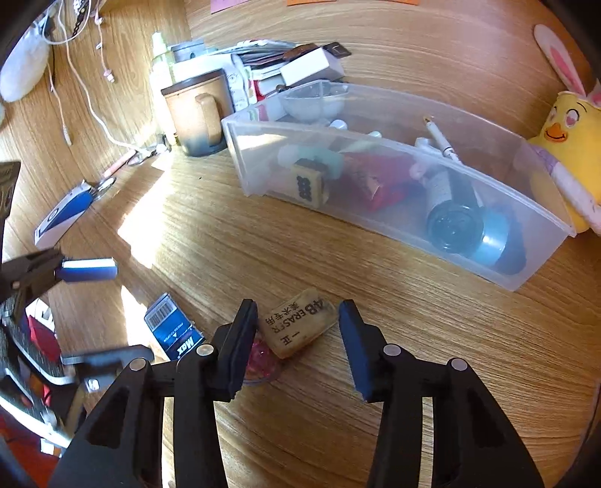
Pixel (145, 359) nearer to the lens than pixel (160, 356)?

Yes

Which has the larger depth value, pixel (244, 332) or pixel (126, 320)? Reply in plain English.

That would be pixel (126, 320).

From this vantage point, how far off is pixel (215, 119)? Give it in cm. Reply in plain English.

The camera is 22 cm from pixel (215, 119).

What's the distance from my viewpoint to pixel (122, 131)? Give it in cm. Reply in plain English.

32 cm, roughly.

